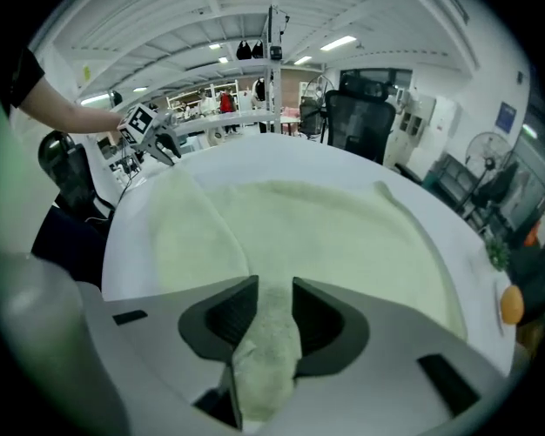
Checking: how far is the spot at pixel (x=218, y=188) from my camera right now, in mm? Roughly 249 mm
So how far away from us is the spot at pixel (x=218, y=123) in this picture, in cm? Roughly 83 cm
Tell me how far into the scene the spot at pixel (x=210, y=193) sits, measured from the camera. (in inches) Roughly 9 in
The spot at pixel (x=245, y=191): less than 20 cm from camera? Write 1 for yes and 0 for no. 0
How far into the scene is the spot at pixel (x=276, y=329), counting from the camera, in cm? Roughly 10 cm
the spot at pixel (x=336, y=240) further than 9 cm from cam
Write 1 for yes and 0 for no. 1
